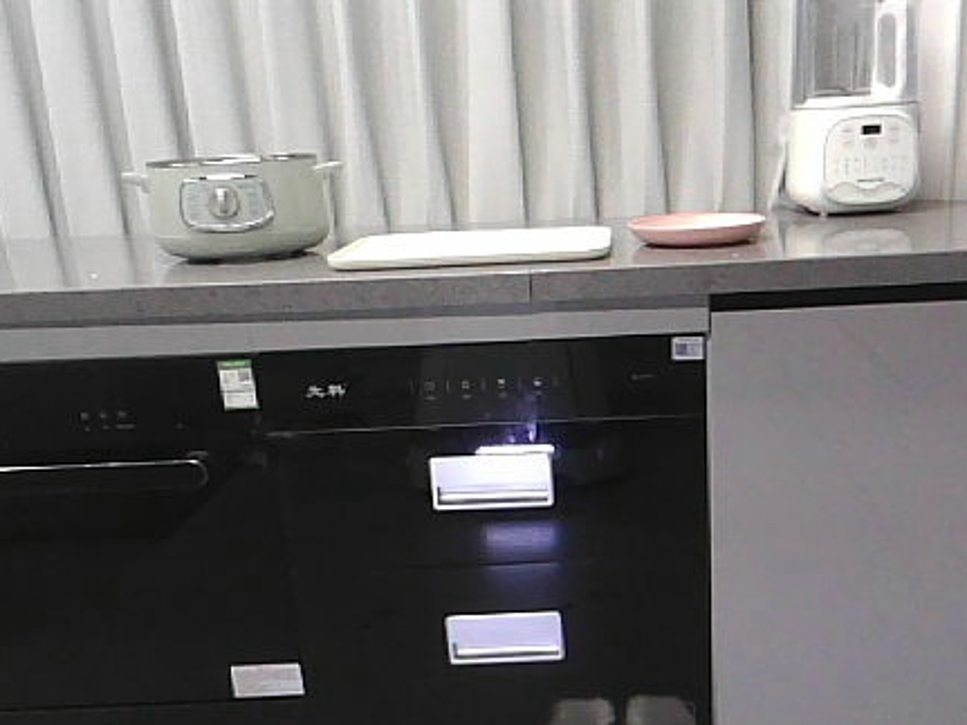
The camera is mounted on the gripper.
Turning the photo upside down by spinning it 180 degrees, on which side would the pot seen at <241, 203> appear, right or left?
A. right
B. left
A
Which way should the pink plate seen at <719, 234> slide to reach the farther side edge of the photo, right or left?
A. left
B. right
A
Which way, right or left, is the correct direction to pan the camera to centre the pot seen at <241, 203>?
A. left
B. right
A
